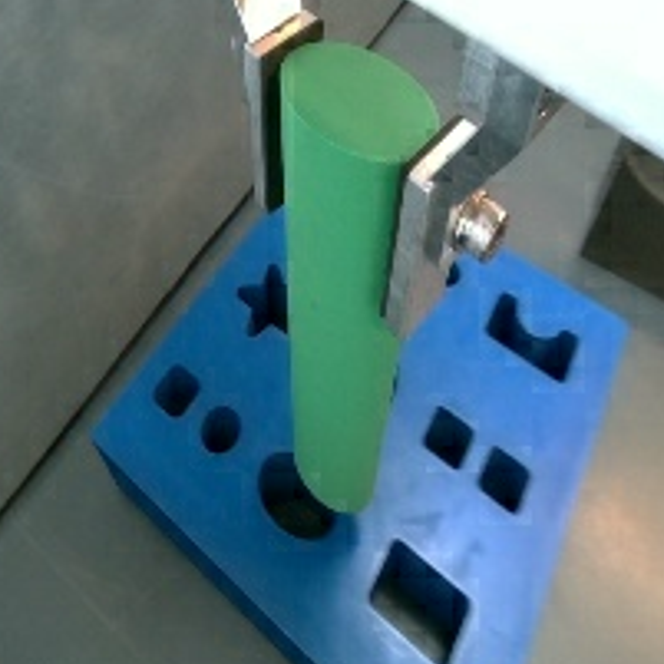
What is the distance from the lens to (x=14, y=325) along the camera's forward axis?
1.010 feet

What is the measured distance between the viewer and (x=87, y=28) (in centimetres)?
34.5

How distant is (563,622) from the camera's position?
0.947 feet

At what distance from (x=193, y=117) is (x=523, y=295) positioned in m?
0.26

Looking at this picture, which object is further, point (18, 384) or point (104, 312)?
point (104, 312)

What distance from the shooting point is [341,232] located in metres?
0.14

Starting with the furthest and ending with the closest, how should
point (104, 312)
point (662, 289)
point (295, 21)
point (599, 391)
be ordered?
point (662, 289), point (104, 312), point (599, 391), point (295, 21)

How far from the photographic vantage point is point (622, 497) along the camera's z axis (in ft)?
1.06

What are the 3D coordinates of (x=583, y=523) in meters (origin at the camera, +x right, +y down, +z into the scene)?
(0.151, 0.087, 0.315)

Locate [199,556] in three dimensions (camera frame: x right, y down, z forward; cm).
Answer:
(-6.8, 8.7, 26.3)

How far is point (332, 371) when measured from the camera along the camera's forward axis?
0.18 metres

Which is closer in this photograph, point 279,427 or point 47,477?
point 279,427

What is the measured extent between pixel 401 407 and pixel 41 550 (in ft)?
0.72

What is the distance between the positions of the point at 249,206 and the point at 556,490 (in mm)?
284

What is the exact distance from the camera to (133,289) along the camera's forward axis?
36.1 cm

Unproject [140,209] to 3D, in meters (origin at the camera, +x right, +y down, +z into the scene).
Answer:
(-0.137, -0.066, 0.365)

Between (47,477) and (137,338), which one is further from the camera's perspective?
(137,338)

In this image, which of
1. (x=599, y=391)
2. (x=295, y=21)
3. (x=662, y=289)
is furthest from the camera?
(x=662, y=289)

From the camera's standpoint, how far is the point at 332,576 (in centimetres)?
24.7

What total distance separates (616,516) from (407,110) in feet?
0.90

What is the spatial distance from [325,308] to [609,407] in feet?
0.89

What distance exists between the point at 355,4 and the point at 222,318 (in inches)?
13.68

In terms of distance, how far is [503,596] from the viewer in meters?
0.25
